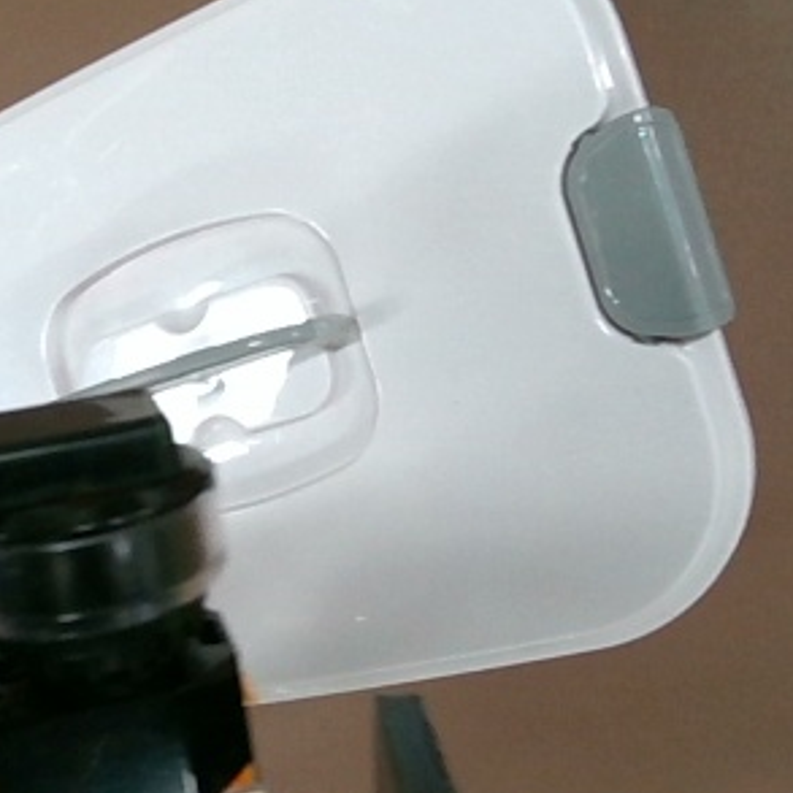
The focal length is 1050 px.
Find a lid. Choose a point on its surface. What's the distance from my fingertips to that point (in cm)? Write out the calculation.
Where the fingertips would meet: at (188, 743), depth: about 16.4 cm
Lid: at (374, 209), depth: about 33.5 cm
Forward = object depth - fingertip depth = 33.5 - 16.4 = 17.1 cm
Right of the fingertips: about 4.8 cm
Down from the fingertips: about -10.8 cm
Distance = sqrt(forward^2 + right^2 + down^2) = sqrt(17.1^2 + 4.8^2 + (-10.8)^2) = 20.8 cm
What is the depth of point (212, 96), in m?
0.355
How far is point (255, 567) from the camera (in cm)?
37.1
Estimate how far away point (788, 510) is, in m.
0.432
